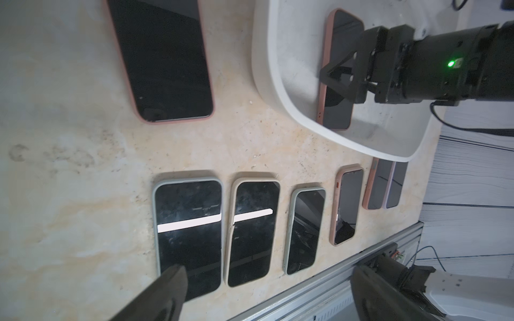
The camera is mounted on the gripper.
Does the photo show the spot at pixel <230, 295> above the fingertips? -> No.
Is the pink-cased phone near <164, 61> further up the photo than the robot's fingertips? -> Yes.
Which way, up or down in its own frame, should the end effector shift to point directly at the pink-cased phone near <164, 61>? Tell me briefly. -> Move the gripper up.
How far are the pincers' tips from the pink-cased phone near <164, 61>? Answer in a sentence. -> The pink-cased phone near <164, 61> sits 18.2 cm from the gripper's fingertips.
